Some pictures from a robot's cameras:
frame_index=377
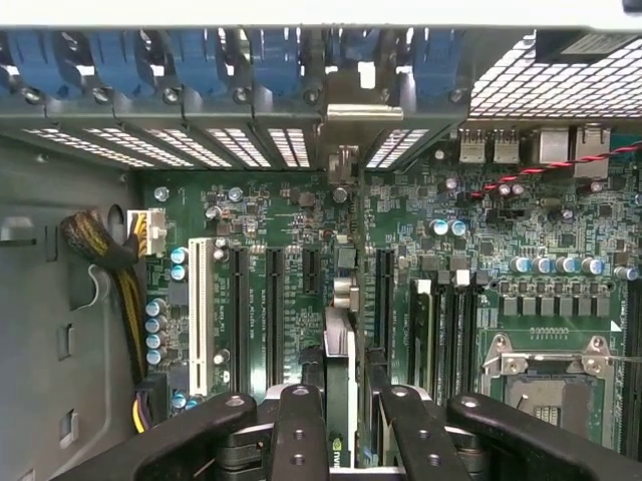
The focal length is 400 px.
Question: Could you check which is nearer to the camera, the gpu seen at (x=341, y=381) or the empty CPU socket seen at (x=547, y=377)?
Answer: the gpu

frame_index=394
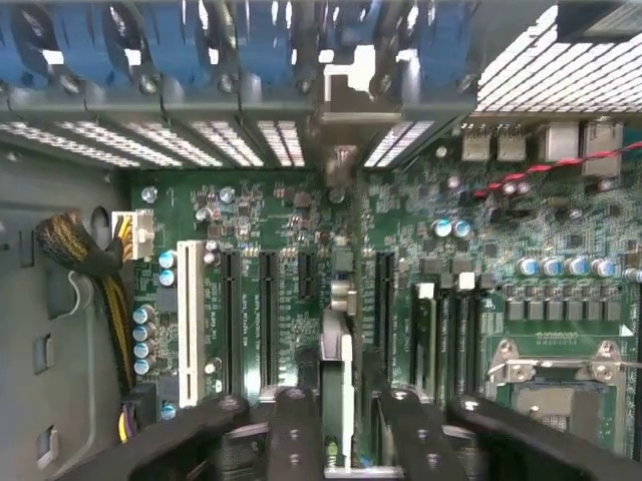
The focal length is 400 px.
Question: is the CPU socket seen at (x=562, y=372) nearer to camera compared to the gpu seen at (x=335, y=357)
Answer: no

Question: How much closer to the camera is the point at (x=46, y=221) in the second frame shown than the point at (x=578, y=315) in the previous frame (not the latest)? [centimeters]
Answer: 6.8 cm

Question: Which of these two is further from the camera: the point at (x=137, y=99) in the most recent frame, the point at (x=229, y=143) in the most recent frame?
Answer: the point at (x=229, y=143) in the most recent frame

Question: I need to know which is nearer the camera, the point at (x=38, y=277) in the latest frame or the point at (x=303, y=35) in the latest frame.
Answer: the point at (x=303, y=35) in the latest frame

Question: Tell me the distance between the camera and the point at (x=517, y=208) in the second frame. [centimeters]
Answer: about 20.6 cm

